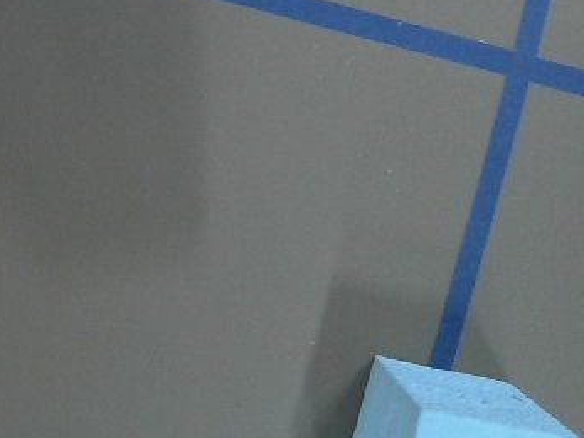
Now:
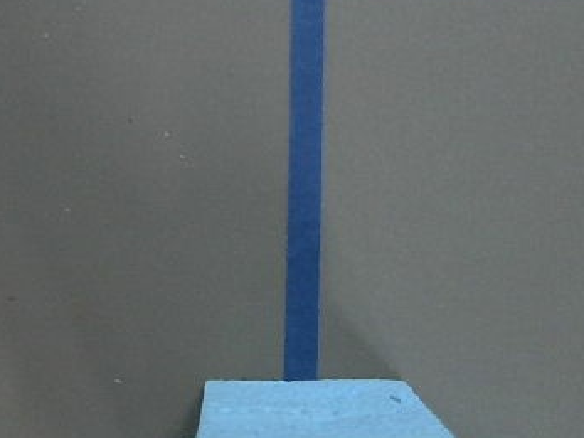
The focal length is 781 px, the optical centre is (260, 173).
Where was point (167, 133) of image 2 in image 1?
[389, 170]
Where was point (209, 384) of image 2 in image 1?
[377, 359]
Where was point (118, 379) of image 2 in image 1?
[312, 342]
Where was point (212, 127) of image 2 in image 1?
[423, 173]
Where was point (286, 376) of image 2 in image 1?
[431, 364]
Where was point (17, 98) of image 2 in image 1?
[286, 119]
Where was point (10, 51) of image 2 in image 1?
[289, 82]
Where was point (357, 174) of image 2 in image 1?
[516, 230]
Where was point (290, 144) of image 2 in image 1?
[475, 198]
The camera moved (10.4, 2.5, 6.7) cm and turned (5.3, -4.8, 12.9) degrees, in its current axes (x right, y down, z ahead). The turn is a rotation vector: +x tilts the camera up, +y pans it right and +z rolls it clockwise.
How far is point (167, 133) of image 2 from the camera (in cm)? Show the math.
In image 1: (389, 170)
Lens distortion: small
Corrected for the turn = (389, 170) rotated by (-5.3, 4.8, -12.9) degrees = (461, 206)
Parallax in x = 461 − 167 = 294 px
Pixels from centre = 461 − 260 = 201 px
Depth = (focal length × move right − pixels from centre × move ahead) ÷ parallax = (781 × 10.4 − 201 × 6.7) ÷ 294 = (8122.4 − 1346.7) ÷ 294 = 6775.7 ÷ 294 = 23.0 cm
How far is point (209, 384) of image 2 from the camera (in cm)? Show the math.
In image 1: (377, 359)
Lens distortion: small
Corrected for the turn = (377, 359) rotated by (-5.3, 4.8, -12.9) degrees = (497, 401)
Parallax in x = 497 − 209 = 288 px
Pixels from centre = 497 − 260 = 237 px
Depth = (focal length × move right − pixels from centre × move ahead) ÷ parallax = (781 × 10.4 − 237 × 6.7) ÷ 288 = (8122.4 − 1587.9) ÷ 288 = 6534.5 ÷ 288 = 22.7 cm
